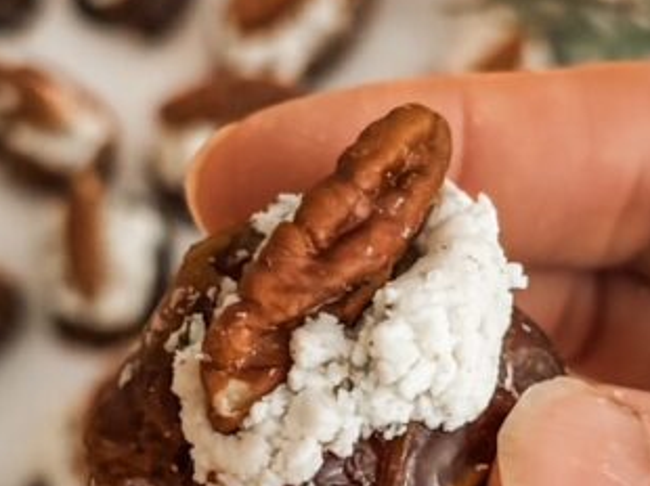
The maximum extent of the pecan half near 326,254 is roughly 1.2 inches.
